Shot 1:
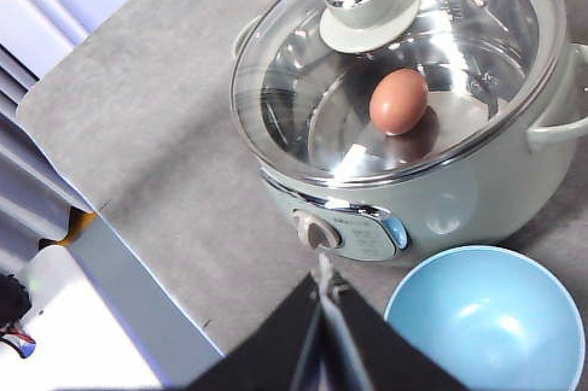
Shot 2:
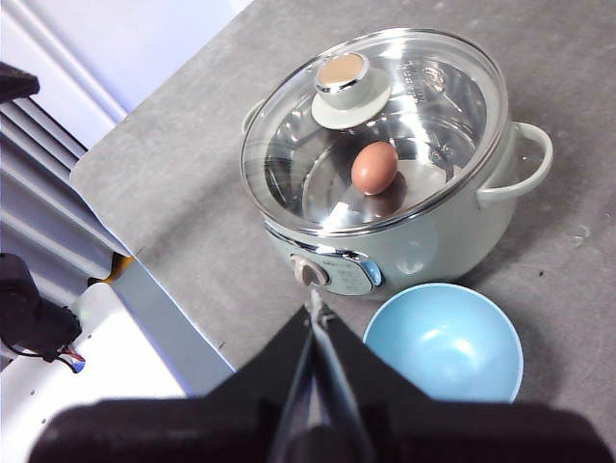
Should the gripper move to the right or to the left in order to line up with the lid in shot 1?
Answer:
right
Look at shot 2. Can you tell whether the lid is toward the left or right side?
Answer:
right
